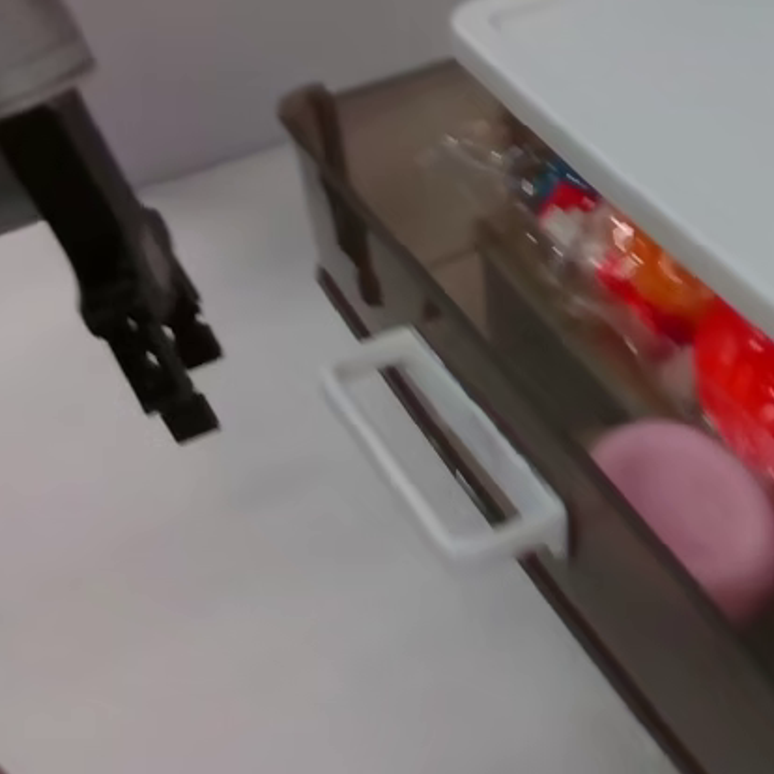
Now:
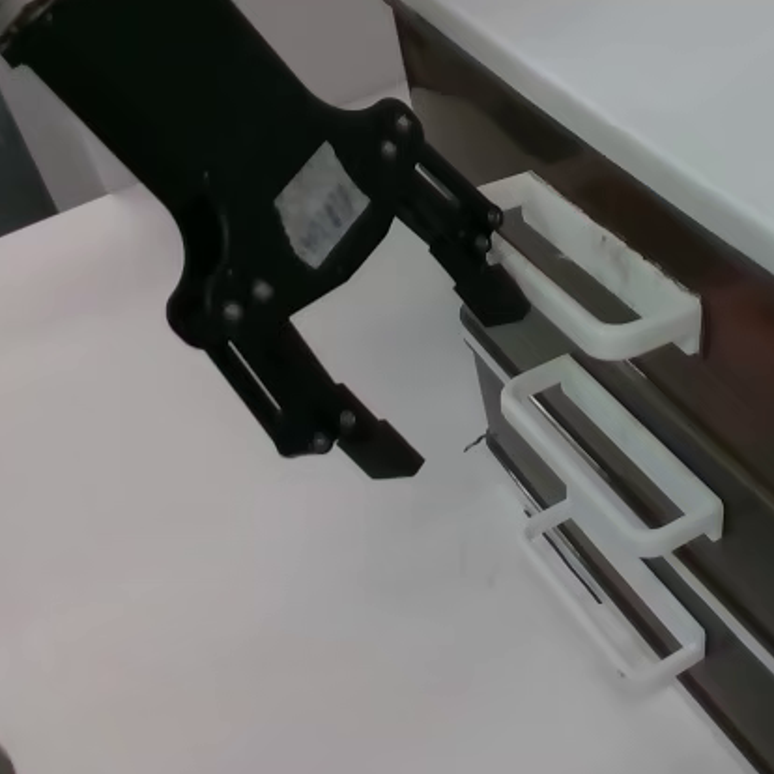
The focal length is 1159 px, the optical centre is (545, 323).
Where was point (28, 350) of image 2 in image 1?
[36, 356]
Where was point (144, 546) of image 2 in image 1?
[151, 571]
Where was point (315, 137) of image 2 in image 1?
moved
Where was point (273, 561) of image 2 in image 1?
[282, 595]
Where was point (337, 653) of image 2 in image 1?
[344, 695]
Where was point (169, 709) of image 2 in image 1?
[173, 743]
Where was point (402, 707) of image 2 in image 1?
[409, 756]
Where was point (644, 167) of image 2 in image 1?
[716, 275]
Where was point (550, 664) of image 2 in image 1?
[557, 720]
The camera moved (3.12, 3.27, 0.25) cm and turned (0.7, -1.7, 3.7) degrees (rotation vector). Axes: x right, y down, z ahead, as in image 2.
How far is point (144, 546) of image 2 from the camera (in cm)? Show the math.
Match in image 1: (151, 571)
Lens distortion: small
With the camera's turn undone = (151, 571) rotated by (-0.7, 1.7, -3.7) degrees = (205, 607)
Shift in x = 205 - 144 = 61 px
Pixels from centre = 205 - 545 = -340 px
Depth = (focal length * move right - pixels from centre * move ahead) / shift = (1159 * 3.12 - (-340) * 0.25) / 61 = (3616.08 - (-85)) / 61 = 3701.08 / 61 = 60.7 cm
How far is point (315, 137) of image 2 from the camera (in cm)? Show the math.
Match in image 1: it moved, so can't triangulate
Depth ~ 34.7 cm
